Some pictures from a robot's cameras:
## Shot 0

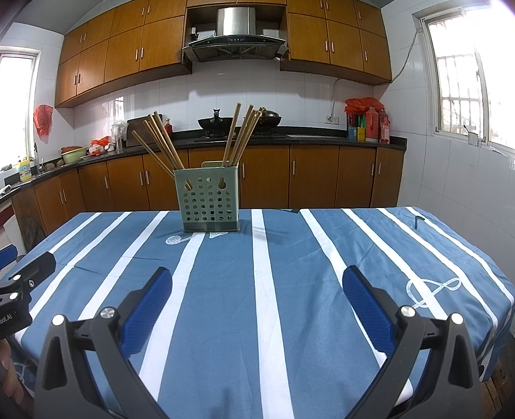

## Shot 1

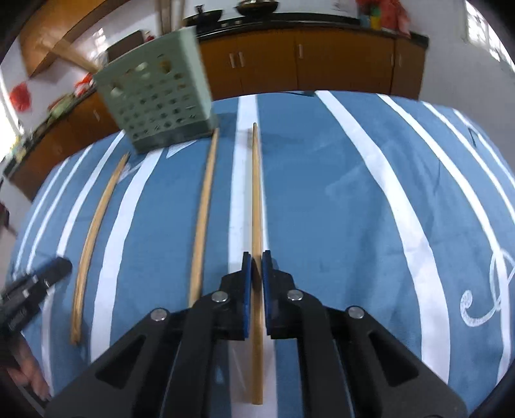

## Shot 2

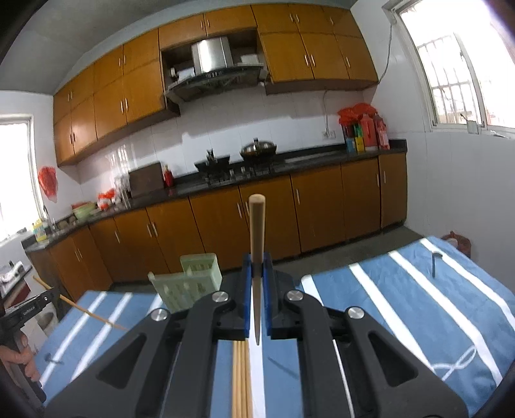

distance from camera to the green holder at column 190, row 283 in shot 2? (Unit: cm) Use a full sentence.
The camera is separated from the green holder at column 190, row 283 in shot 2 by 32 cm.
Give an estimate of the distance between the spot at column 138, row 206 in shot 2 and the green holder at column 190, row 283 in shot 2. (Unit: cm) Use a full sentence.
The actual distance between the spot at column 138, row 206 in shot 2 and the green holder at column 190, row 283 in shot 2 is close to 139 cm.
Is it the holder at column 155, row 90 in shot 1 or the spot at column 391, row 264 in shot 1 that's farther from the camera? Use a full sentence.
Of the two, the holder at column 155, row 90 in shot 1 and the spot at column 391, row 264 in shot 1, the farther is the holder at column 155, row 90 in shot 1.
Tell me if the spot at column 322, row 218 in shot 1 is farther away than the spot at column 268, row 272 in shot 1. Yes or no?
Yes
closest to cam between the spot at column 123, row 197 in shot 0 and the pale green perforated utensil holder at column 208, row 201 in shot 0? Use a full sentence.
Comparing the spot at column 123, row 197 in shot 0 with the pale green perforated utensil holder at column 208, row 201 in shot 0, the nearer to the camera is the pale green perforated utensil holder at column 208, row 201 in shot 0.
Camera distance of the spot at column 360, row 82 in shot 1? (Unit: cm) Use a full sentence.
The photo places the spot at column 360, row 82 in shot 1 at a depth of 110 cm.
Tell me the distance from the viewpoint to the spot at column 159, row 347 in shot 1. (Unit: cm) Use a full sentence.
The distance between the lens and the spot at column 159, row 347 in shot 1 is 5 cm.
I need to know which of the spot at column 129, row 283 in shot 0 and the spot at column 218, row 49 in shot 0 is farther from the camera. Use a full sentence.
Of the spot at column 129, row 283 in shot 0 and the spot at column 218, row 49 in shot 0, the one sitting further away is the spot at column 218, row 49 in shot 0.
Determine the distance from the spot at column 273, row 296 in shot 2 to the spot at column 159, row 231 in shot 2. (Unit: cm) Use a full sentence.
The spot at column 159, row 231 in shot 2 lies at a distance from the spot at column 273, row 296 in shot 2 of about 160 cm.
